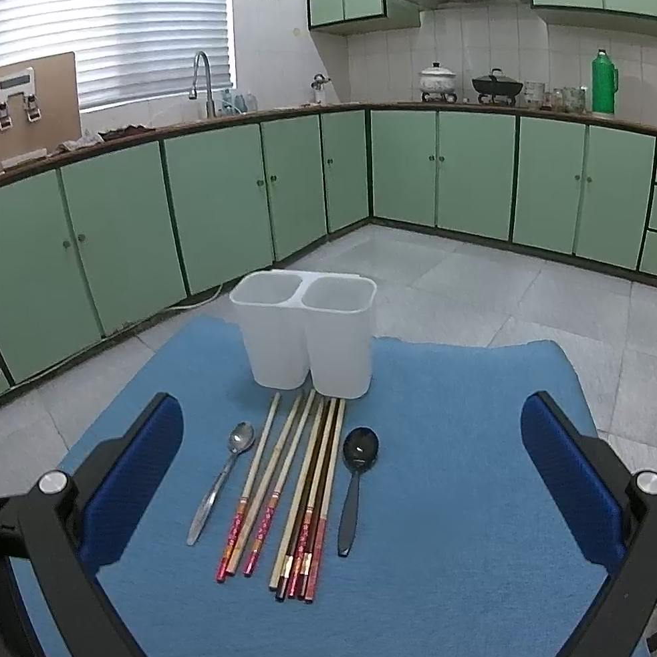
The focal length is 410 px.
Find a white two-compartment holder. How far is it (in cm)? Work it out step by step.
Location: (301, 321)
Opposite edges: (241, 329), (371, 337)
Size in the image = √((371 − 241)² + (337 − 329)²) = 130 px
Physical size ≈ 14.3 cm
Depth = focal length × physical size / size in the image = 410 × 14.3 / 130 = 45.1 cm
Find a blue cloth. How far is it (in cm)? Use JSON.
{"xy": [464, 583], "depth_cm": 24.7}
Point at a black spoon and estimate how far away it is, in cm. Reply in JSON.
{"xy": [359, 445], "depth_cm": 37.6}
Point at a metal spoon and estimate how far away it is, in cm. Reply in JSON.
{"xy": [241, 438], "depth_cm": 39.4}
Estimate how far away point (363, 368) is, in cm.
44.3
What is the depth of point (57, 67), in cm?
113.3
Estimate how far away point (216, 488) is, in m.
0.339
